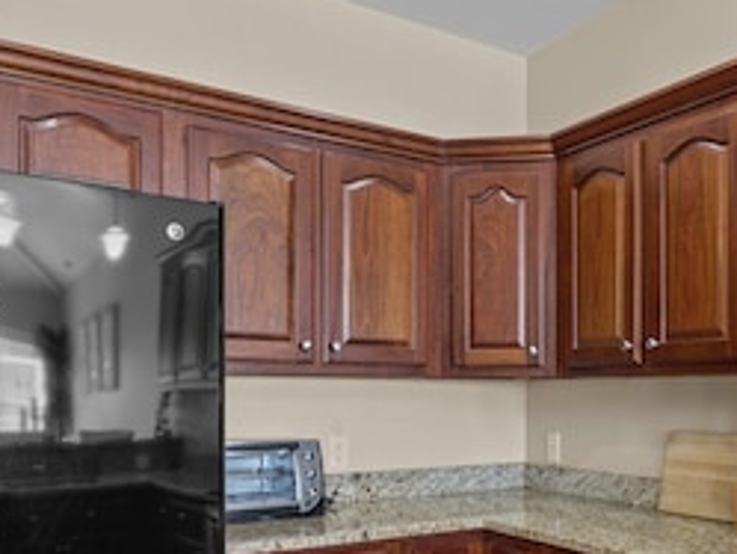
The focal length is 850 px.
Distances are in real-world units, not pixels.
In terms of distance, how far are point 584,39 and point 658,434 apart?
156cm

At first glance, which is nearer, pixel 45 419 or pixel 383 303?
pixel 45 419

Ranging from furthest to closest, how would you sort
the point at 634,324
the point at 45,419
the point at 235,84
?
the point at 235,84
the point at 634,324
the point at 45,419

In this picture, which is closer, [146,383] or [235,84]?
[146,383]

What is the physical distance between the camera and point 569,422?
317cm

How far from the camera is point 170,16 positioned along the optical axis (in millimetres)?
3105

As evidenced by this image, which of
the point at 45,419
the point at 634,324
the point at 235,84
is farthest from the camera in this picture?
the point at 235,84

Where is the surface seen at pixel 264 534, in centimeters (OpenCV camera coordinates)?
(-28, 72, 238)

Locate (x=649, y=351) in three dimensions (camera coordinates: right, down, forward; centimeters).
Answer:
(84, 22, 246)

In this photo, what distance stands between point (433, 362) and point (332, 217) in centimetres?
58

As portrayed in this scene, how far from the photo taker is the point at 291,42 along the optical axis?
328 cm

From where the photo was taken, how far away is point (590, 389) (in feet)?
10.1

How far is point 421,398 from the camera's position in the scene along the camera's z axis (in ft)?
10.7

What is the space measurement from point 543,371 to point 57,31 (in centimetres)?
182

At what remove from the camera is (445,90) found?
11.6 feet

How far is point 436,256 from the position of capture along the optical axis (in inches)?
117

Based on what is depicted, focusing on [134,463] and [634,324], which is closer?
[134,463]

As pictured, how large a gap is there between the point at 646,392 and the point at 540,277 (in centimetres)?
55

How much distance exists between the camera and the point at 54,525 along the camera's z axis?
6.17 ft

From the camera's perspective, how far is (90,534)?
1907 mm

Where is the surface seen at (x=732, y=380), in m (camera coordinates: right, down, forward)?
(1.14, 0.32, 2.51)

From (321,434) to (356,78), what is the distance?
132cm

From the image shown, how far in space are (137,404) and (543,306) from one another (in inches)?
56.5
